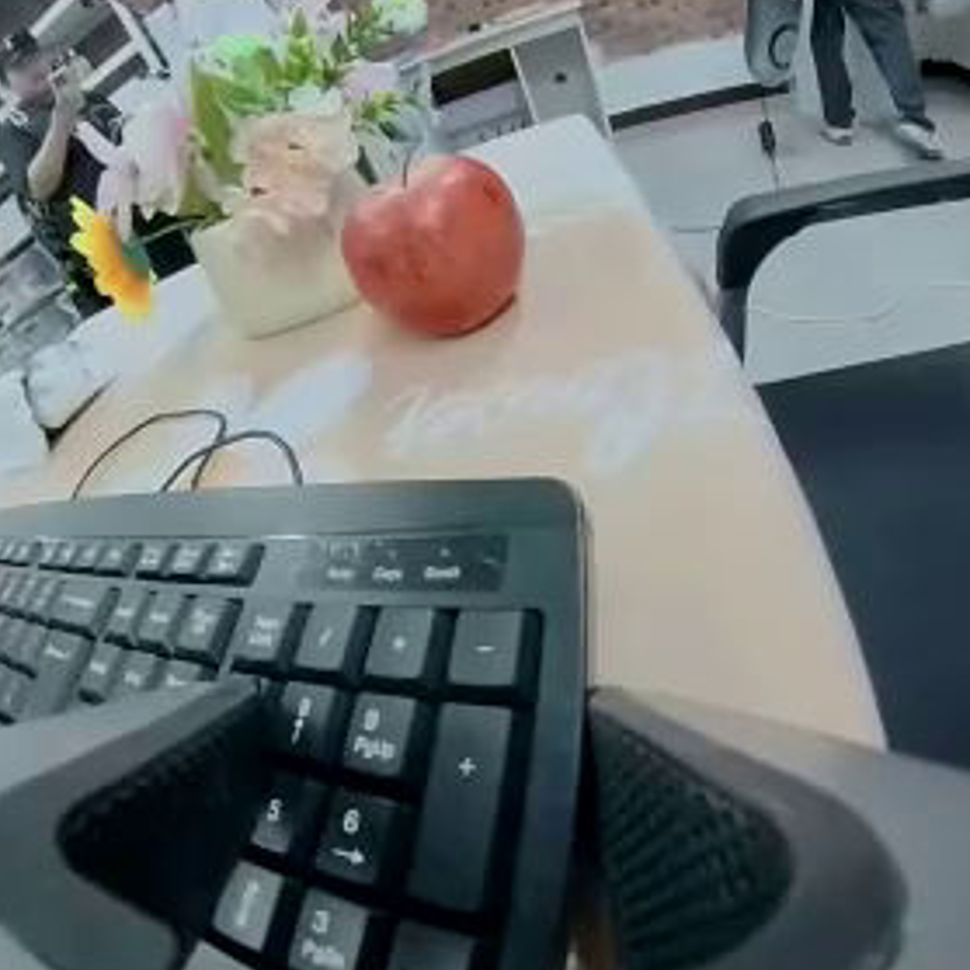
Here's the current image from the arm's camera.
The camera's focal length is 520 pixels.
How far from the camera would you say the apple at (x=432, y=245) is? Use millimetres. 199 mm
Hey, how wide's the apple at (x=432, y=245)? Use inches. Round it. 3 in
